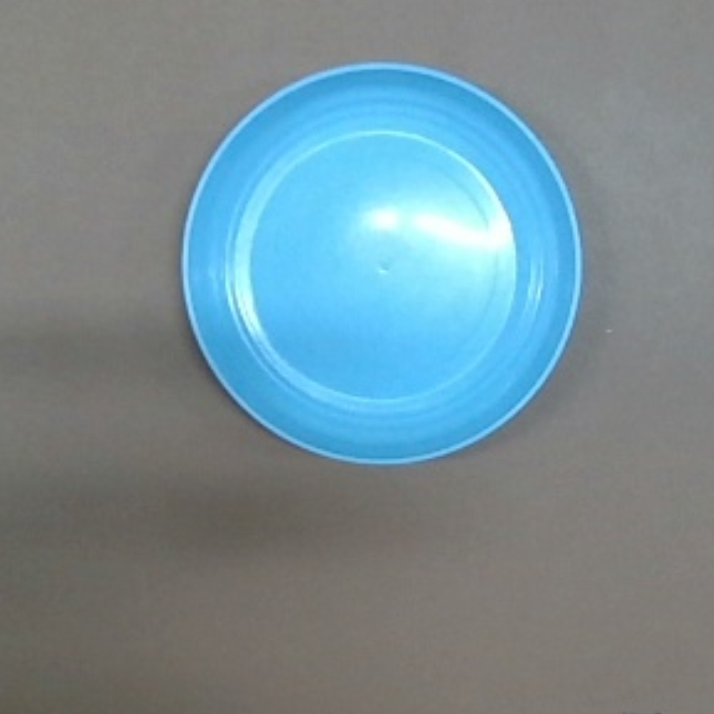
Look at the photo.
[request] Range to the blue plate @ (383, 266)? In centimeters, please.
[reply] Approx. 49.6 cm.
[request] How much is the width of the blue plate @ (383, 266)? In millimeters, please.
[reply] Approx. 197 mm.
